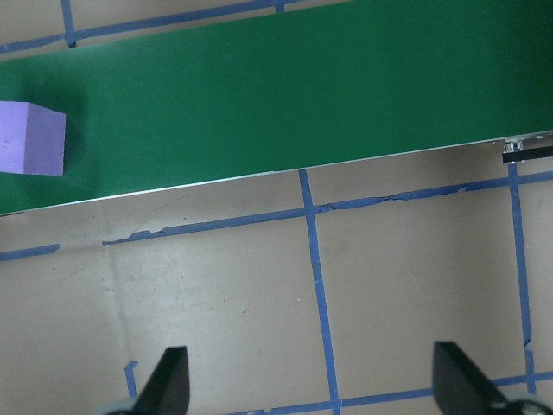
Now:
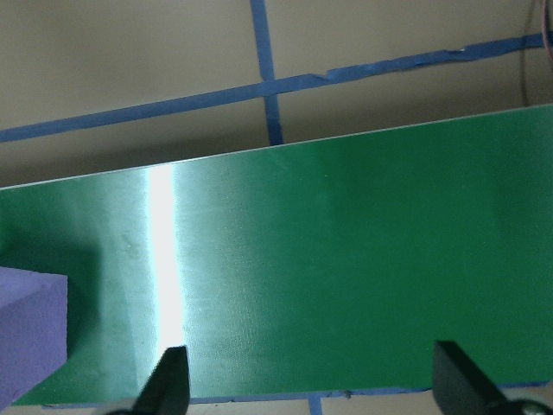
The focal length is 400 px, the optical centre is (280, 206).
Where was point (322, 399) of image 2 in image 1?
[315, 214]
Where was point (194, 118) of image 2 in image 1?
[230, 21]
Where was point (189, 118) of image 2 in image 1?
[226, 21]
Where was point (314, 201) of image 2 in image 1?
[316, 44]
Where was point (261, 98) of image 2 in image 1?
[274, 8]
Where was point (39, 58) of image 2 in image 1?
out of view
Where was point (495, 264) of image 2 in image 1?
[416, 78]
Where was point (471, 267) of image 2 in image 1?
[404, 81]
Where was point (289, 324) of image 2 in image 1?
[301, 122]
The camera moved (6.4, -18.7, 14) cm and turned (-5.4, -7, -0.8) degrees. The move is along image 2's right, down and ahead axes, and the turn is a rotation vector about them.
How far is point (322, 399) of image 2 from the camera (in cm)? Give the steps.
Match in image 1: (315, 214)
Lens distortion: small
Without the rotation = (315, 214) rotated by (5.4, 7, 0.8) degrees = (365, 177)
Shift in y = 177 - 399 = -222 px
Pixels from centre = 177 - 206 = -29 px
Depth = (focal length × move down - pixels from centre × move ahead) / shift = (400 × (-18.7) - (-29) × 14) / (-222) = (-7480 - (-406)) / (-222) = -7074 / (-222) = 31.9 cm
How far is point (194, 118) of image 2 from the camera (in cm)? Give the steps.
Match in image 1: (230, 21)
Lens distortion: small
Without the rotation = (230, 21) rotated by (5.4, 7, 0.8) degrees = (281, -26)
Shift in y = -26 - 118 = -144 px
Pixels from centre = -26 - 206 = -232 px
Depth = (focal length × move down - pixels from centre × move ahead) / shift = (400 × (-18.7) - (-232) × 14) / (-144) = (-7480 - (-3248)) / (-144) = -4232 / (-144) = 29.4 cm
